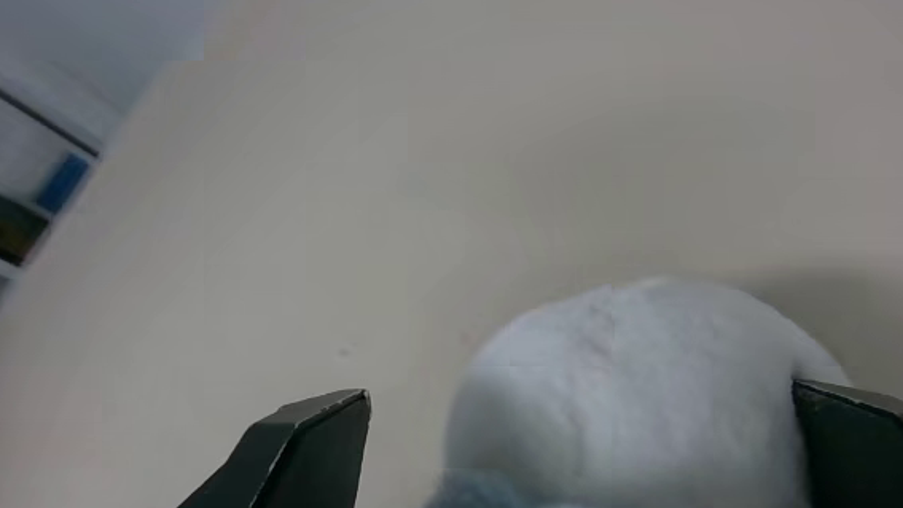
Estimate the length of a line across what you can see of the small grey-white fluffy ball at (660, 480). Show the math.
Real size ≈ 5.3 cm
Edge pixels: (440, 477), (807, 482)
Size in the image = √((807 − 440)² + (482 − 477)²) = 367 px
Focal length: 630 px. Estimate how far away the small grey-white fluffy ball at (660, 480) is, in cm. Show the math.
Distance from the camera = focal length × real size ÷ size in the image = 630 × 5.3 ÷ 367 = 9.1 cm
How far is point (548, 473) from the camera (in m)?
0.08
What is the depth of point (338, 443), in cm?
8.8
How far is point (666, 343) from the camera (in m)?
0.09
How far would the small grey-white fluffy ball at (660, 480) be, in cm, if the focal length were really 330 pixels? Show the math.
Distance from the camera = focal length × real size ÷ size in the image = 330 × 5.3 ÷ 367 = 4.8 cm
